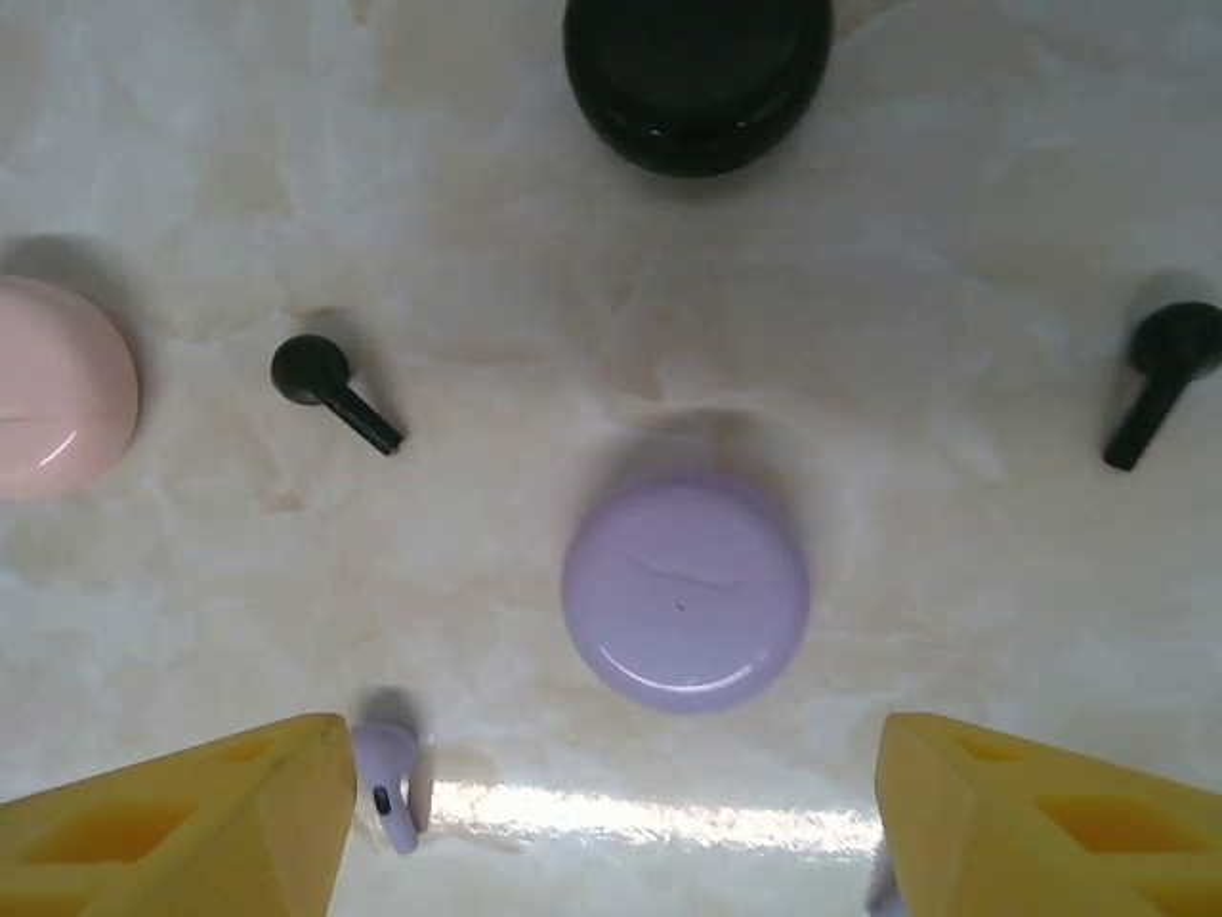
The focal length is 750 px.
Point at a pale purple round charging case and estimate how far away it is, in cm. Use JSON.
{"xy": [684, 591], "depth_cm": 14.1}
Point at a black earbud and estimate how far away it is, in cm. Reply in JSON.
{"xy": [312, 371], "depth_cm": 15.8}
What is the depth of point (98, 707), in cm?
18.7
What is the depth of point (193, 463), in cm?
17.6
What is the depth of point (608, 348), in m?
0.159
